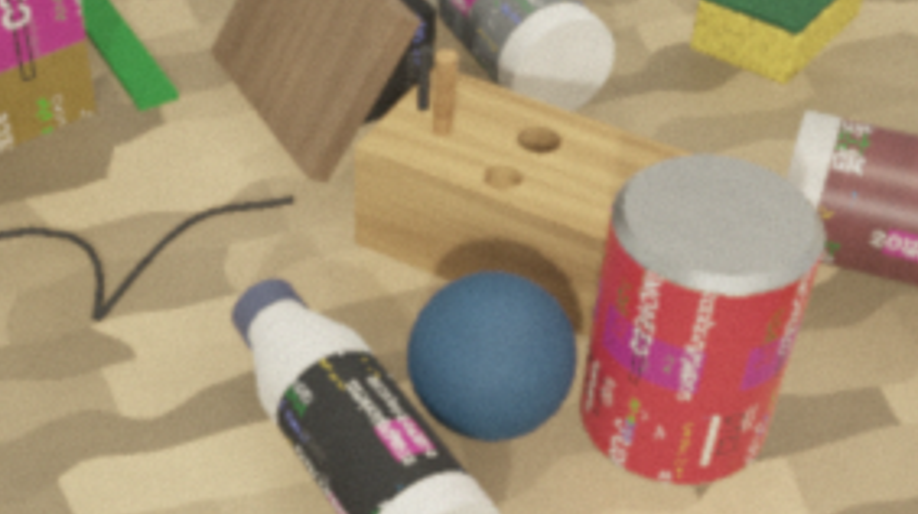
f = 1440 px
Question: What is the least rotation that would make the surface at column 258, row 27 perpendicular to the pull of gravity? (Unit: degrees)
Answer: Around 57 deg.

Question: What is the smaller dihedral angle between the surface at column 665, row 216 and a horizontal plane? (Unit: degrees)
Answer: Around 0 deg.

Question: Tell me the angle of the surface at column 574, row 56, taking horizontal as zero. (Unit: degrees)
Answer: Around 90 deg.

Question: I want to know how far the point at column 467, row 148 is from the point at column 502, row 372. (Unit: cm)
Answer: Around 13 cm.

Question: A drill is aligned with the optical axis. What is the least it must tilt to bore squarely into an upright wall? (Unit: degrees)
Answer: Around 42 deg.

